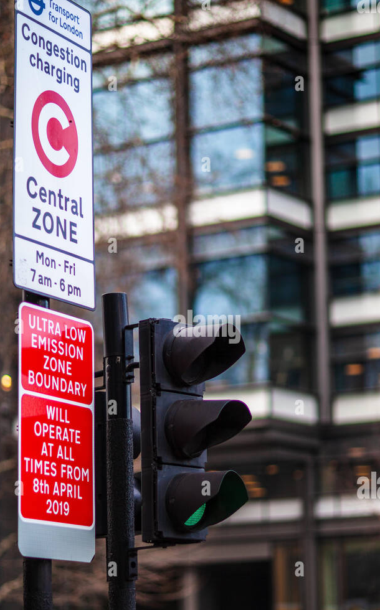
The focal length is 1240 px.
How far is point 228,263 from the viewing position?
35.8m

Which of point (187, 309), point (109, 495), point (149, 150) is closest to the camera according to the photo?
point (109, 495)

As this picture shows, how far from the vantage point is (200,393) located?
577 cm

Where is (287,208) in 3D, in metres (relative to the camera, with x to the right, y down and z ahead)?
(2.87, -2.85, 36.55)

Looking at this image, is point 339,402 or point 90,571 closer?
point 90,571

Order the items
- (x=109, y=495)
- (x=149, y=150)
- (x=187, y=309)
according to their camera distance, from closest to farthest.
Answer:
(x=109, y=495) → (x=149, y=150) → (x=187, y=309)

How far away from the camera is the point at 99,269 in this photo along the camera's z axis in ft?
88.4

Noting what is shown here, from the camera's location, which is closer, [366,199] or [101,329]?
[101,329]

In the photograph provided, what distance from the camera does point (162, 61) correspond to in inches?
722

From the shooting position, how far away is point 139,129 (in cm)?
2403

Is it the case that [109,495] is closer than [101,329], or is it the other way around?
[109,495]

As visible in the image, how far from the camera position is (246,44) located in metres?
20.0

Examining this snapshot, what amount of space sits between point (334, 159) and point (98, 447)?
33.2m

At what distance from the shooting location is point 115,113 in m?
26.5

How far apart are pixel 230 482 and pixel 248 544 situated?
32341 millimetres

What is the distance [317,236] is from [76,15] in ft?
105

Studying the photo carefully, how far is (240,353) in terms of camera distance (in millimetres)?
5755

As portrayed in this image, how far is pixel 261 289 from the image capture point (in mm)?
35117

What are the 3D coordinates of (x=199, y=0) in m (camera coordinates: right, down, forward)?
(0.14, -4.27, 17.55)

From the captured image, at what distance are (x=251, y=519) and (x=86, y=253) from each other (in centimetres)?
3234

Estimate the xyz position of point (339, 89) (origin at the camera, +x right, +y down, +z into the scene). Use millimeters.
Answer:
(4554, -6581, 37996)

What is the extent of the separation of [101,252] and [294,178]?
39.0ft

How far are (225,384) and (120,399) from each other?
95.1 ft
